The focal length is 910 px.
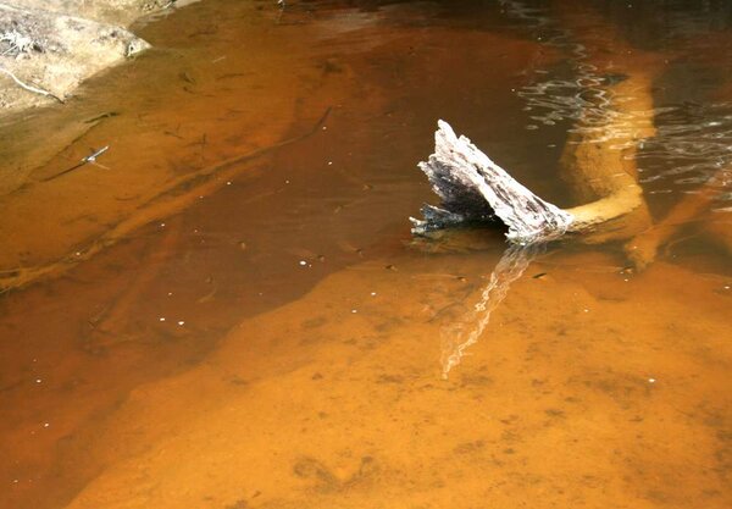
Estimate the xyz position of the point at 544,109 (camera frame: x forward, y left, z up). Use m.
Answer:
(6.62, -1.31, 1.06)

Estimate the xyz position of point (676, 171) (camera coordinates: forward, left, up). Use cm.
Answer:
(556, -191, 51)

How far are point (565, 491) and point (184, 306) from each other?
2.17m

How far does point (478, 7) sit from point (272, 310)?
5.95 meters

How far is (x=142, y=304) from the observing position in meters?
4.59

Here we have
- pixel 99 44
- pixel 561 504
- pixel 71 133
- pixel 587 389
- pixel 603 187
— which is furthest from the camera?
pixel 99 44

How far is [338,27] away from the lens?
9055 mm

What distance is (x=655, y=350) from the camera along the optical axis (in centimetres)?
392

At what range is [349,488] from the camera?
10.8 ft

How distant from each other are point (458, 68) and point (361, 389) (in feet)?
14.6

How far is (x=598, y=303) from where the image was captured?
4293 mm

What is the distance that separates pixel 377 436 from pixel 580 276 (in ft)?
5.13

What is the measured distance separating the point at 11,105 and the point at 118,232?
271 centimetres

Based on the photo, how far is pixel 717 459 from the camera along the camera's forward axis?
10.7ft

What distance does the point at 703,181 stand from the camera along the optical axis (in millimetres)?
5398

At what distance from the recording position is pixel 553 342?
158 inches

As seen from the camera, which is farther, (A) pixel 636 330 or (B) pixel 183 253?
(B) pixel 183 253

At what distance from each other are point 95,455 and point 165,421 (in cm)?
31

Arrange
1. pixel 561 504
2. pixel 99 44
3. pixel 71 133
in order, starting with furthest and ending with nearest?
pixel 99 44, pixel 71 133, pixel 561 504

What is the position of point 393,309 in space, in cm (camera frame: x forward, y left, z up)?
(438, -13, -27)

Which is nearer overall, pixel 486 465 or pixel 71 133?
pixel 486 465

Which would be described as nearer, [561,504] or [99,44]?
[561,504]

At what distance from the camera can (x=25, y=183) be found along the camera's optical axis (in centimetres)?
607
